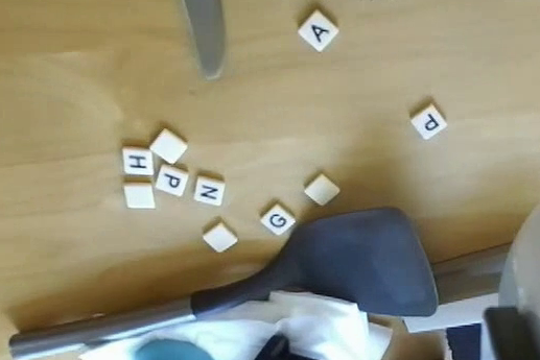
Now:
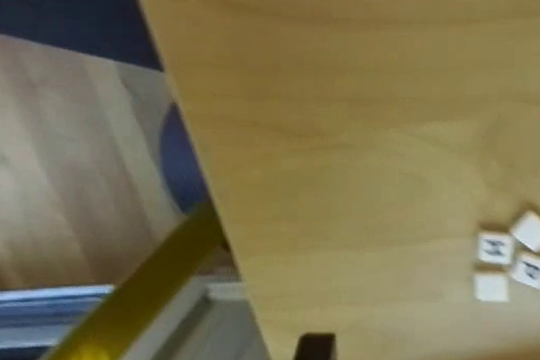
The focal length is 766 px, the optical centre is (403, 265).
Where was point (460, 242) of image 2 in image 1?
[106, 158]
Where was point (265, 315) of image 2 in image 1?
out of view
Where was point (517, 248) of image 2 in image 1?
[157, 162]
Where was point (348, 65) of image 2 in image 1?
out of view
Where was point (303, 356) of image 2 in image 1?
on the gripper
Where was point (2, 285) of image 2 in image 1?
out of view
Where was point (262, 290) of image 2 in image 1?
out of view
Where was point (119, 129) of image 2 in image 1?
out of view
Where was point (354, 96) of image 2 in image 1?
out of view
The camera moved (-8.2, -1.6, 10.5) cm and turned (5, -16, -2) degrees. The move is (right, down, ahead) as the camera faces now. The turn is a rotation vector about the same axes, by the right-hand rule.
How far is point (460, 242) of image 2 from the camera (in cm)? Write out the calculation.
Match in image 1: (106, 158)
Lens distortion: small
Corrected for the turn = (106, 158) rotated by (-5, 16, 2) degrees = (337, 225)
Shift in x = 337 - 460 = -123 px
Pixels from centre = 337 - 403 = -66 px
Depth = (focal length * move right - pixels from centre * move ahead) / shift = (766 * (-8.2) - (-66) * 10.5) / (-123) = (-6281.2 - (-693)) / (-123) = -5588.2 / (-123) = 45.4 cm
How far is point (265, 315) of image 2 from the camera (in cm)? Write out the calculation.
Match in image 1: out of view, so can't triangulate
Estimated depth ≈ 52.0 cm
